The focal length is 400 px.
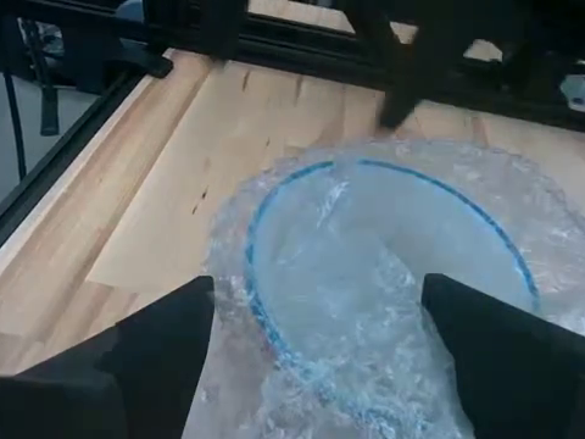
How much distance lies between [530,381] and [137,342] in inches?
2.65

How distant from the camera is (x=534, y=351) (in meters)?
0.067

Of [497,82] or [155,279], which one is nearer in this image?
[155,279]

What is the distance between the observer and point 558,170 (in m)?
0.327

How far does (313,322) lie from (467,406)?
0.040 m

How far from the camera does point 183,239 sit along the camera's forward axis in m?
0.232

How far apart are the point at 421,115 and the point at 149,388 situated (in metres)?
0.344

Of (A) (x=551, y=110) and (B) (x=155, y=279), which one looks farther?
(A) (x=551, y=110)

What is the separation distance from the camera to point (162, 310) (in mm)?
80

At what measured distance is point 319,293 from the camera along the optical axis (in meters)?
0.111

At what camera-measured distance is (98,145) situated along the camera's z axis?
0.907 ft

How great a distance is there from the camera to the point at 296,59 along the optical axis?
1.234 ft

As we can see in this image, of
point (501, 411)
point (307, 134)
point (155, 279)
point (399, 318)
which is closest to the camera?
point (501, 411)

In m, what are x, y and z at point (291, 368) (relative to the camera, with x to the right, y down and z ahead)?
(0.000, 0.036, 0.096)

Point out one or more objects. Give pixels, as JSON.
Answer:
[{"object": "mug", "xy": [388, 264]}]

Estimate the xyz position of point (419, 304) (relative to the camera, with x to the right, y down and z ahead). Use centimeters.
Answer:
(3.4, 2.3, 10.7)

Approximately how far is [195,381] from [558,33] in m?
0.417

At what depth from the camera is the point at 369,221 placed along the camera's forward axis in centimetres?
12.7
